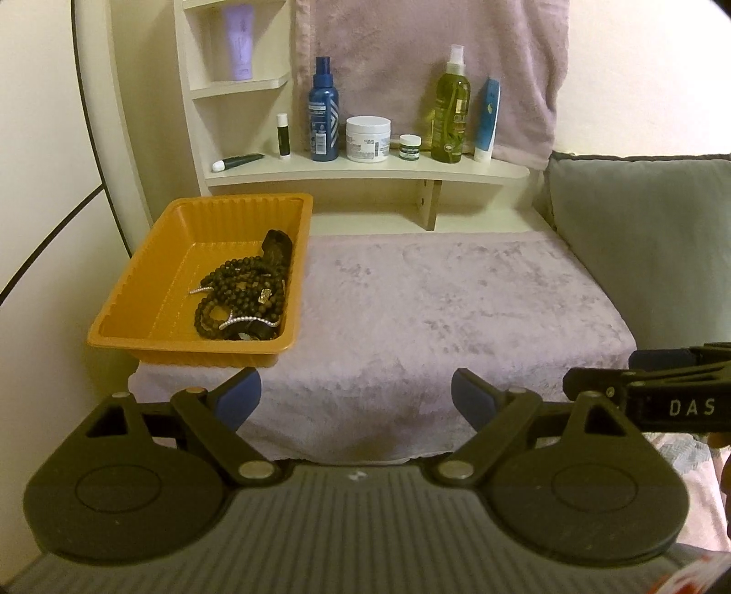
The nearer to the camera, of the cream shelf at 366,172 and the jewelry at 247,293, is the jewelry.
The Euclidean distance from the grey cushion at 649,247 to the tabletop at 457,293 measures 28.7 cm.
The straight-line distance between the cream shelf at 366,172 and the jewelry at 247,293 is 22.7 cm.
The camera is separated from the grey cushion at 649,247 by 33.1 cm.
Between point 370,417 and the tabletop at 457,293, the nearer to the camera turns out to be point 370,417.
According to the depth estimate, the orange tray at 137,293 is 32.9 cm from the camera.
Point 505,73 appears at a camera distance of 41.2 cm.
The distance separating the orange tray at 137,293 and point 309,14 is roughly 42.6 cm.
